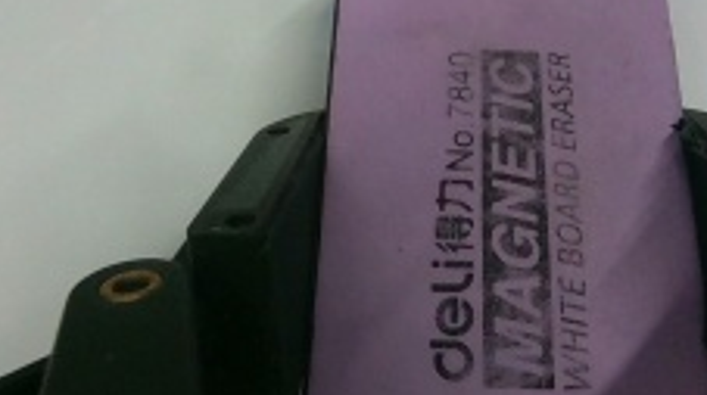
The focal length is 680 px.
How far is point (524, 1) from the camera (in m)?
0.093
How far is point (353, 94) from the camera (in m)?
0.087
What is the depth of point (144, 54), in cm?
13.5
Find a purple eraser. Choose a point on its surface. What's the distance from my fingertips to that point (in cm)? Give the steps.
Where the fingertips would meet: at (493, 185), depth: about 11.4 cm
Purple eraser: at (512, 393), depth: about 7.4 cm
Forward = object depth - fingertip depth = 7.4 - 11.4 = -4.0 cm
Right of the fingertips: about -0.1 cm
Down from the fingertips: about 2.0 cm
Straight-line distance = sqrt(forward^2 + right^2 + down^2) = sqrt((-4.0)^2 + (-0.1)^2 + 2.0^2) = 4.5 cm
